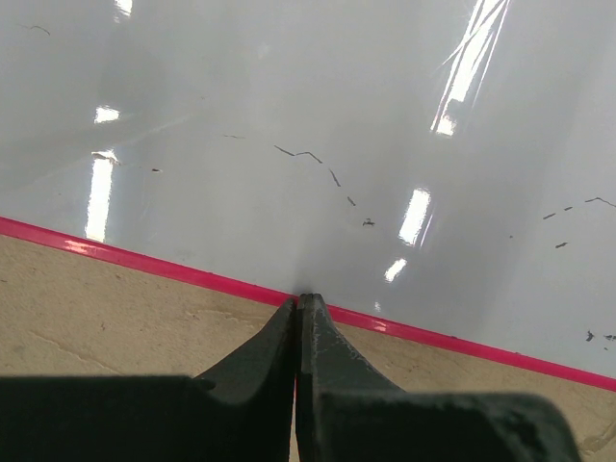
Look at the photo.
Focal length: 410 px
pixel (500, 223) z distance from camera = 14.7 centimeters
pixel (472, 304)-pixel (126, 38) closer to camera = pixel (126, 38)
estimated depth of pixel (515, 302) = 15.8 centimeters
camera range to pixel (141, 215) = 14.0 centimeters
pixel (117, 194) z distance from camera = 13.7 centimeters
distance camera to pixel (582, 168) = 14.2 centimeters
